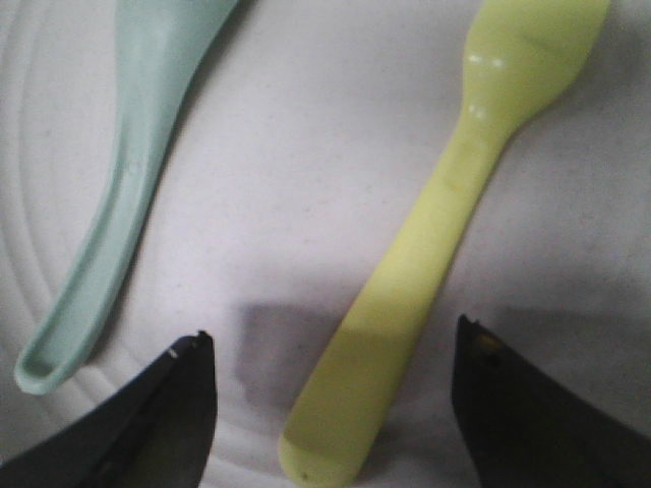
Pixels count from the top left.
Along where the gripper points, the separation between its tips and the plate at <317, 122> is 3.8cm.
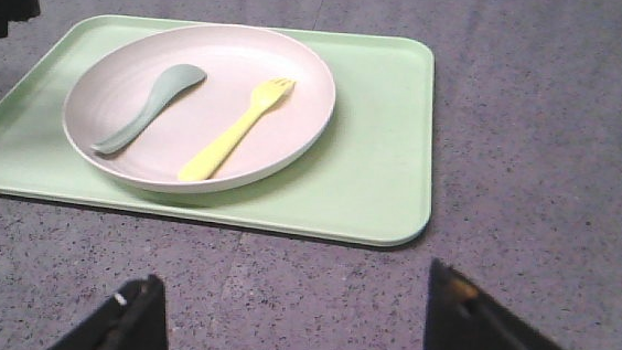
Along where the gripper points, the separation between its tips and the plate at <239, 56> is 43.6cm.
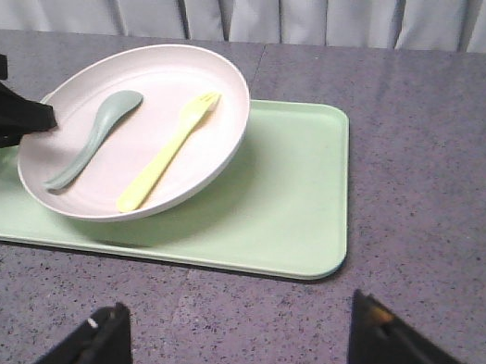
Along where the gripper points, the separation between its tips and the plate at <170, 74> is 42.2cm.
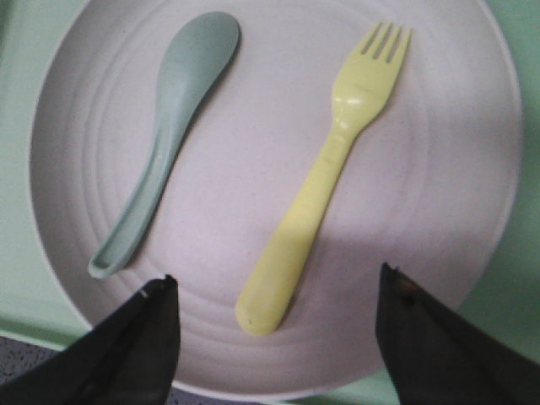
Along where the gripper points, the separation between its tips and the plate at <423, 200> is 7.5cm.
